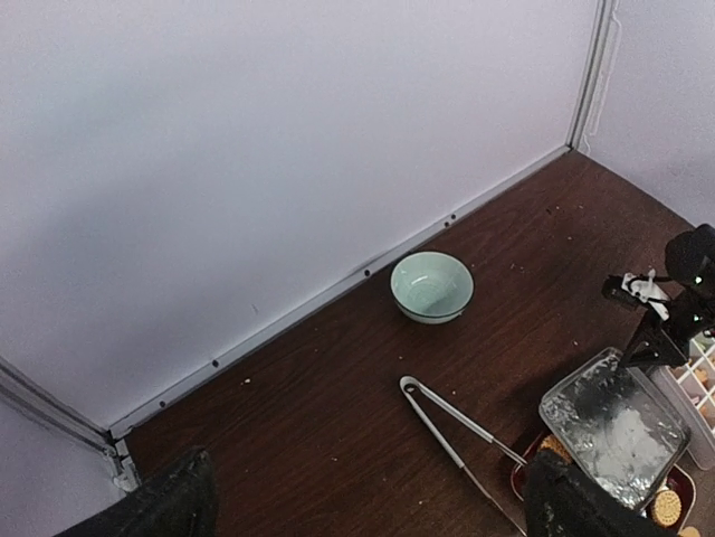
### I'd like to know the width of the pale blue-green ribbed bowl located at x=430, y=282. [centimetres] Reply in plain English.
That'd be about 10.8 cm.

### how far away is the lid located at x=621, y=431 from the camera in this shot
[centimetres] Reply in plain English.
I'd say 36.6 cm.

